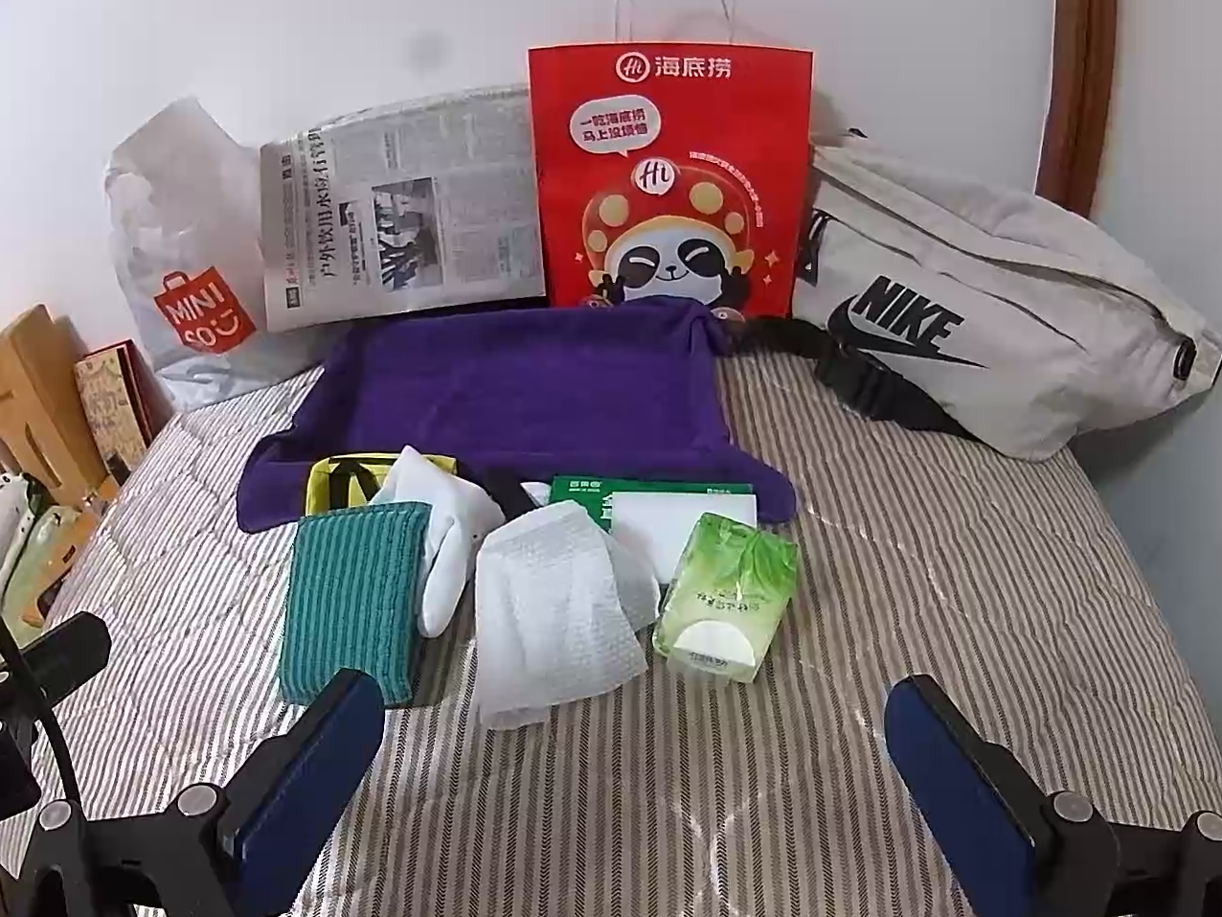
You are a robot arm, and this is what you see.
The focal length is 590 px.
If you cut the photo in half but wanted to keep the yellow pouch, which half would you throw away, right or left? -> right
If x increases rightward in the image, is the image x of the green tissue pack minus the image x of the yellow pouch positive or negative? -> positive
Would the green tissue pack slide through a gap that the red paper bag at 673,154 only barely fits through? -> yes
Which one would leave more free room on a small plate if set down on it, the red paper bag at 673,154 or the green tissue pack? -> the green tissue pack
